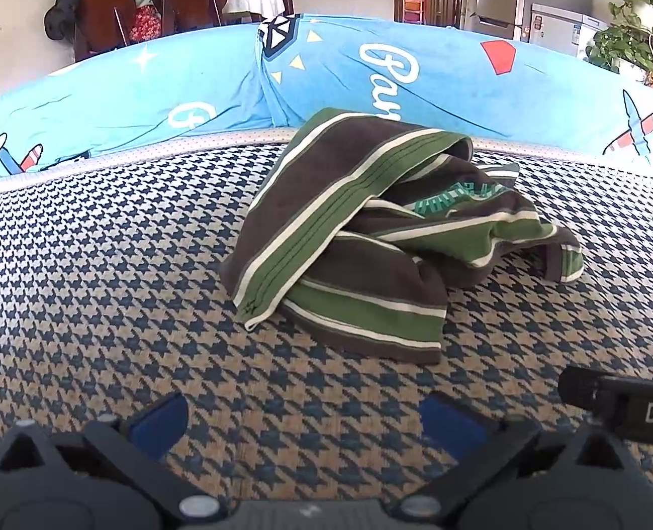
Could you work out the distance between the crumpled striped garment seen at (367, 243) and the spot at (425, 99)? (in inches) 13.4
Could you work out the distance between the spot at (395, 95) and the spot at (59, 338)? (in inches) 19.8
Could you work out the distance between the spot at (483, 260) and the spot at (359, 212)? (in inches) 4.0
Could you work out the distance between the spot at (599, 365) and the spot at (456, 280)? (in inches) 5.6
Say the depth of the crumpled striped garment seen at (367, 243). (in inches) 10.3
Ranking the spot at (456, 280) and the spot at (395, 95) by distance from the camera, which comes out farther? spot at (395, 95)
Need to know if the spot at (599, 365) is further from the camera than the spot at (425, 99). No
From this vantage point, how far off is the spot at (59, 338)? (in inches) 10.3
